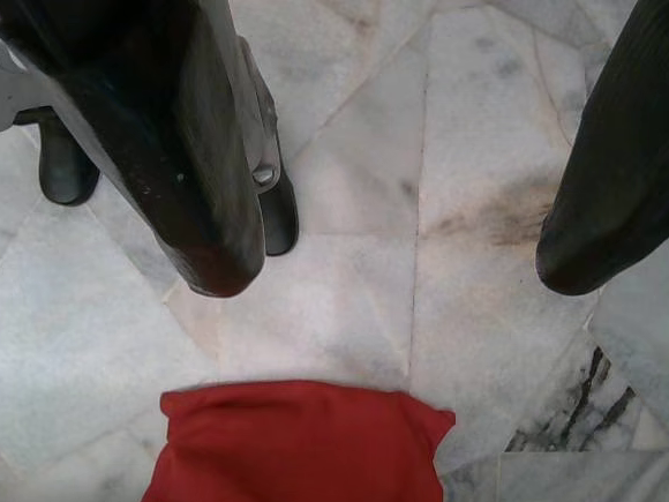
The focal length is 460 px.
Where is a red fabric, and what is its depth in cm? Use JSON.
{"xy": [279, 467], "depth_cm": 51.0}
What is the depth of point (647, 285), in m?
0.68
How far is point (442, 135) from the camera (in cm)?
63.4
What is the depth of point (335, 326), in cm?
63.3
